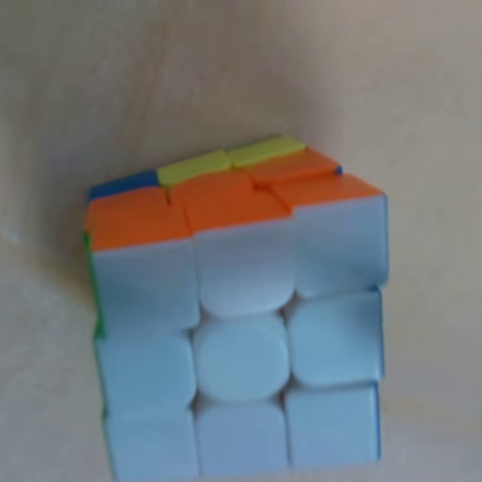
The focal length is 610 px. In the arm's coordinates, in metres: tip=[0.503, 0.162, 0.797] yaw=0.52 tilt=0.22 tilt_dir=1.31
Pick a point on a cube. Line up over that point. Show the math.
Cube: pixel (240, 332)
Spot straight below the gripper: (236, 384)
Gap right in the picture ≈ 0.000 m
Gap up in the picture ≈ 0.014 m
Picture right, in the arm's axes = (cos(yaw), sin(yaw)) = (cos(0.52), sin(0.52)) = (0.868, 0.497)
Picture up, in the arm's axes = (-sin(yaw), cos(yaw)) = (-0.497, 0.868)
Move = gap right * picture right + gap up * picture up = 0.000 * (0.868, 0.497) + 0.014 * (-0.497, 0.868) = (-0.007, 0.012) m
Goal = tip + move = (0.503, 0.162) + (-0.007, 0.012) = (0.496, 0.174) m
Distance to move = sqrt((-0.007)^2 + 0.012^2) = 0.014 m
Lined up to begin with (within 0.02 m)? 0.014 < 0.02, so yes
